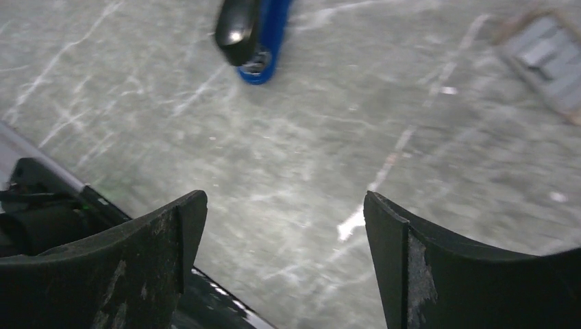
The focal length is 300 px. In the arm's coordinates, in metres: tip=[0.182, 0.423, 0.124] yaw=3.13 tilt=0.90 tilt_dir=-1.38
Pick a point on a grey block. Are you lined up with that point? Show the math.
Grey block: pixel (549, 55)
Spot straight below the gripper: (321, 184)
Error right in the image ~ 0.171 m
Error up in the image ~ 0.098 m
Image right, in the arm's axes = (cos(yaw), sin(yaw)) = (cos(3.13), sin(3.13)) = (-1.000, 0.012)
Image up, in the arm's axes = (-sin(yaw), cos(yaw)) = (-0.012, -1.000)
Move = error right * image right + error up * image up = 0.171 * (-1.000, 0.012) + 0.098 * (-0.012, -1.000) = (-0.172, -0.096) m
Target = tip + move = (0.182, 0.423) + (-0.172, -0.096) = (0.010, 0.327) m
Distance to move = sqrt((-0.172)**2 + (-0.096)**2) = 0.197 m
Lined up (within 0.02 m)? 0.197 >= 0.02, so no
